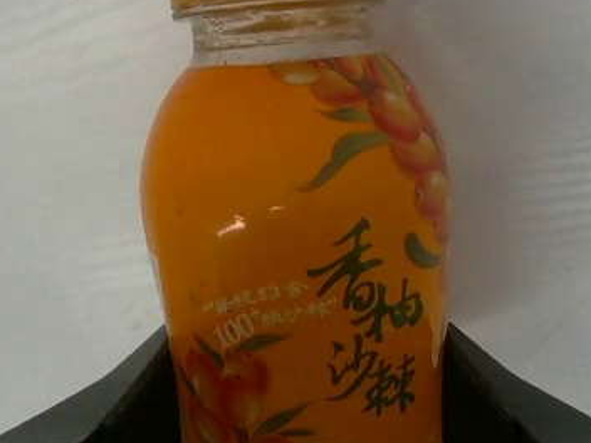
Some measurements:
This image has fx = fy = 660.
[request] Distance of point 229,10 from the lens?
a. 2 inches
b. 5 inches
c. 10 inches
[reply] b. 5 inches
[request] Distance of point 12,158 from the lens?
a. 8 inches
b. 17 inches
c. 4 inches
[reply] a. 8 inches
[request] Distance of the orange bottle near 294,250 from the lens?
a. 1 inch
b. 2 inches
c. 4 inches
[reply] c. 4 inches
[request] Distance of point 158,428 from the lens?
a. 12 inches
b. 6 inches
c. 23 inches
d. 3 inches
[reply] d. 3 inches
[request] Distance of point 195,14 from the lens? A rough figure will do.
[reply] 5 inches
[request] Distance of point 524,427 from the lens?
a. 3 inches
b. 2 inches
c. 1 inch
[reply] a. 3 inches
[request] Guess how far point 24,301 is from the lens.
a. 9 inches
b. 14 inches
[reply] a. 9 inches
